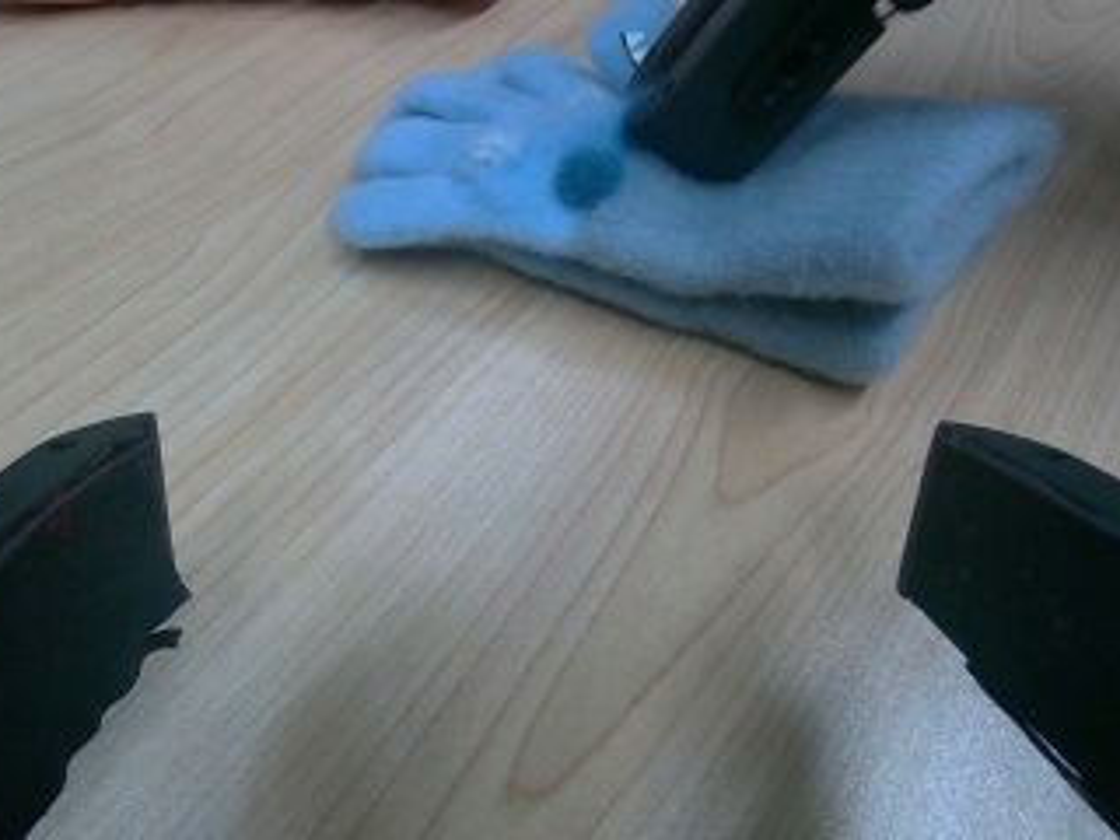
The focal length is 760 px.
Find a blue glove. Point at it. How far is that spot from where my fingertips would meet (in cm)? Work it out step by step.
Where the fingertips would meet: at (530, 471), depth ≈ 11.4 cm
Blue glove: at (701, 225), depth ≈ 14.1 cm
Forward = object depth - fingertip depth = 14.1 - 11.4 = 2.7 cm
Right of the fingertips ≈ 3.4 cm
Down from the fingertips ≈ -4.4 cm
Total distance = √(forward² + right² + down²) = √(2.7² + 3.4² + (-4.4)²) = 6.2 cm
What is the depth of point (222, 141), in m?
0.204
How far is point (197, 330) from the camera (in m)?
0.160
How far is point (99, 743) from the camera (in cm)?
10.9
